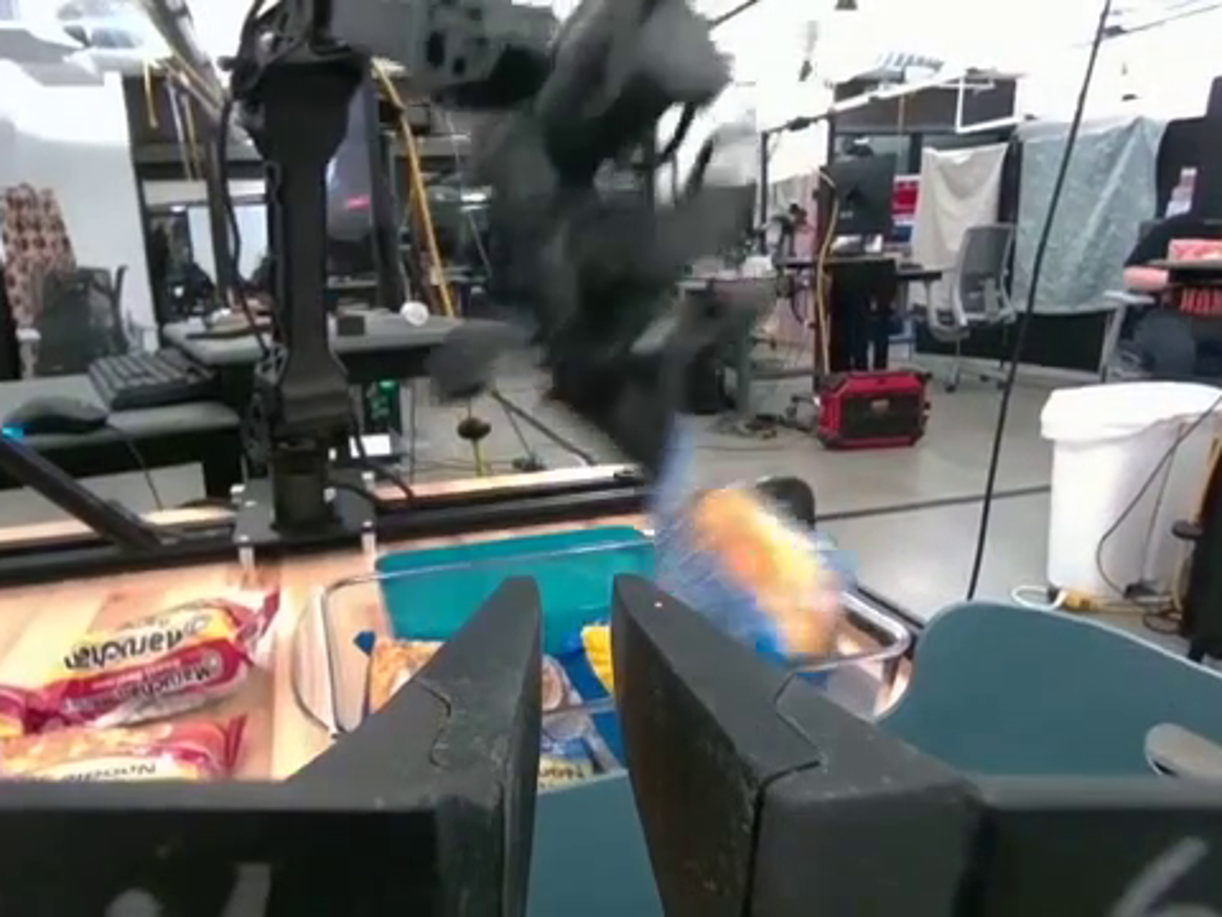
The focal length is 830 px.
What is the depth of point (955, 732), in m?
0.316
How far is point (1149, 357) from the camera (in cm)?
306.2
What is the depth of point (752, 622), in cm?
35.8
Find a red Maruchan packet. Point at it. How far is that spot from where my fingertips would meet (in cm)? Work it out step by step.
Where the fingertips would meet: at (587, 604), depth ≈ 10.9 cm
Red Maruchan packet: at (151, 666), depth ≈ 47.6 cm
Ahead = object depth - fingertip depth = 47.6 - 10.9 = 36.7 cm
Right of the fingertips ≈ -21.6 cm
Down from the fingertips ≈ 9.9 cm
Distance = sqrt(ahead^2 + right^2 + down^2) = sqrt(36.7^2 + (-21.6)^2 + 9.9^2) = 43.7 cm
